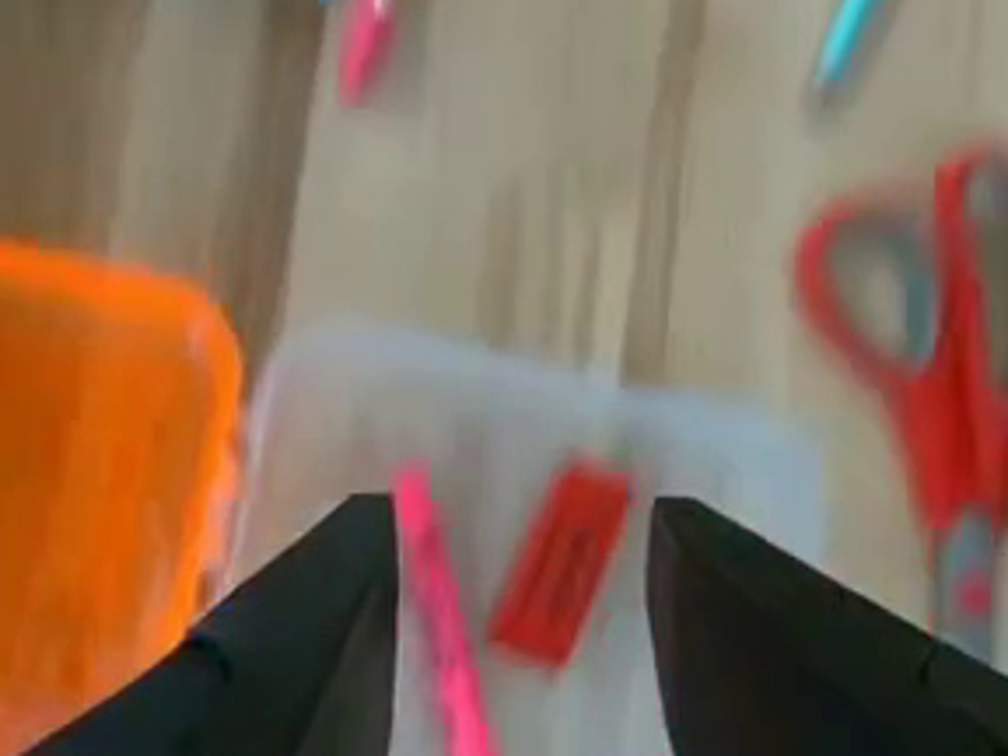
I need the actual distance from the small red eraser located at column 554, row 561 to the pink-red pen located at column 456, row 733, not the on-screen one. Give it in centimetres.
5.0 cm.
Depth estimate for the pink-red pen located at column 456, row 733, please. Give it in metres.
0.284 m.
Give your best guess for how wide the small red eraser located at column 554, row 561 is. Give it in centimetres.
2.1 cm.
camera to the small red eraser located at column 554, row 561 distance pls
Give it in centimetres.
28.0 cm.
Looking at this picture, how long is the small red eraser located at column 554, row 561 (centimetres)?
5.2 cm.
